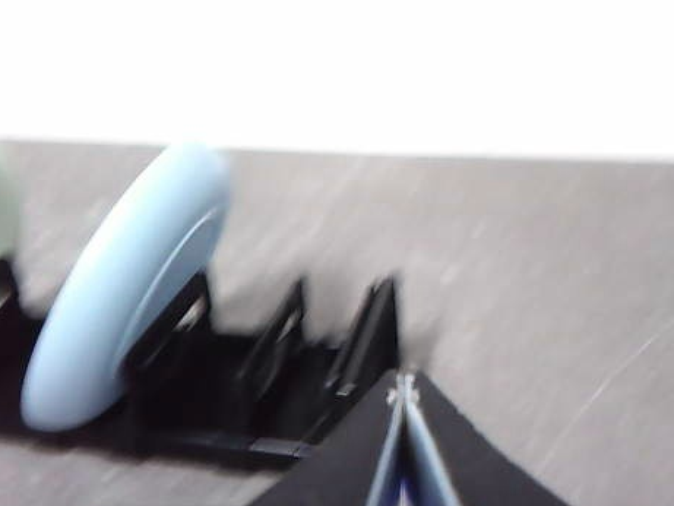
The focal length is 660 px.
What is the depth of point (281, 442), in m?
0.406
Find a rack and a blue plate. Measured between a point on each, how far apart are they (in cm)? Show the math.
Rack: pixel (290, 378), depth ~ 46.6 cm
Blue plate: pixel (123, 284), depth ~ 33.4 cm
Difference in the image plane ~ 9.4 cm
Depth difference = 46.6 - 33.4 = 13.2 cm
Straight-line distance = sqrt(difference in the image plane**2 + depth difference**2) = sqrt(9.4**2 + 13.2**2) = 16.2 cm
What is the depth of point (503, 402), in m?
0.446
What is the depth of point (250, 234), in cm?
65.7
